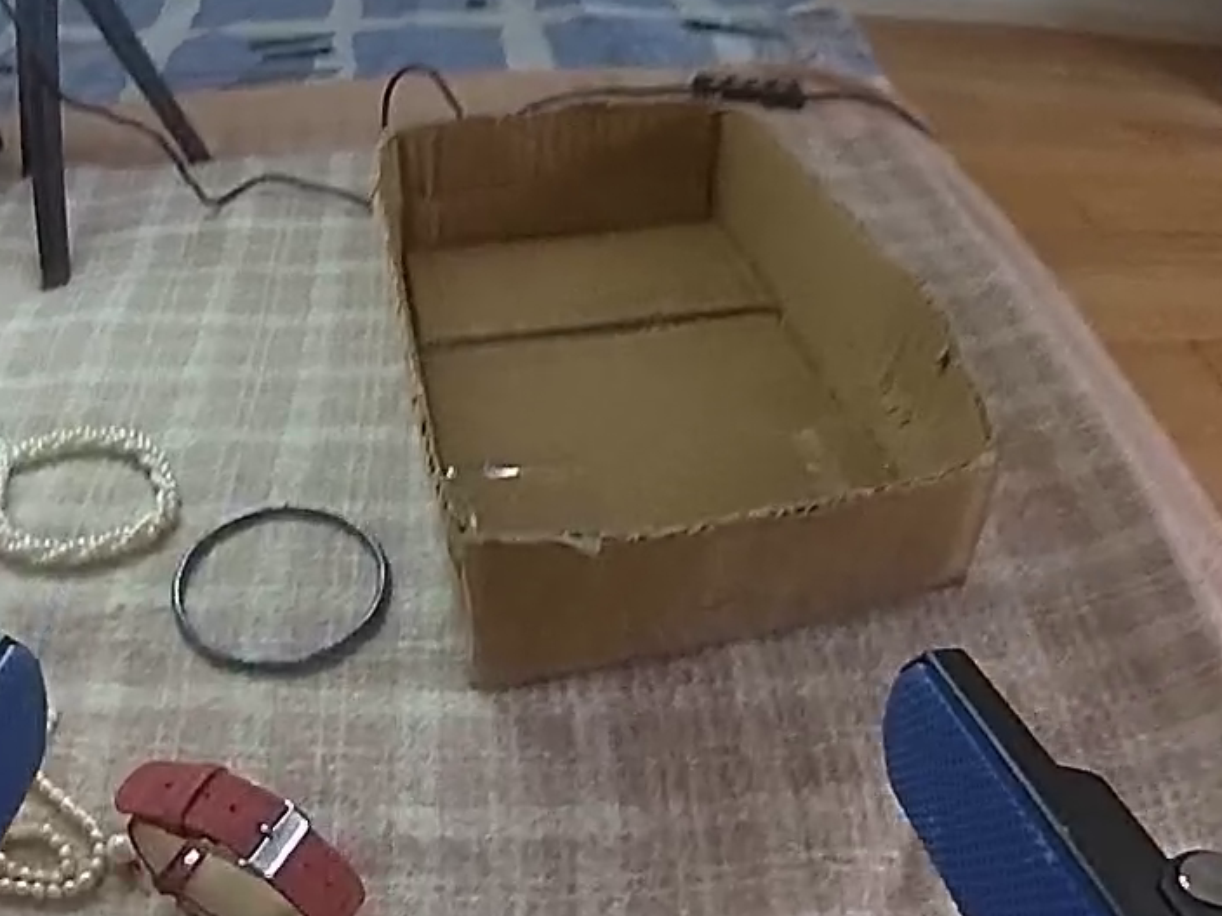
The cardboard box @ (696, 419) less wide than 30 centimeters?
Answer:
yep
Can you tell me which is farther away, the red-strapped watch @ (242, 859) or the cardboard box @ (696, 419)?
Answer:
the cardboard box
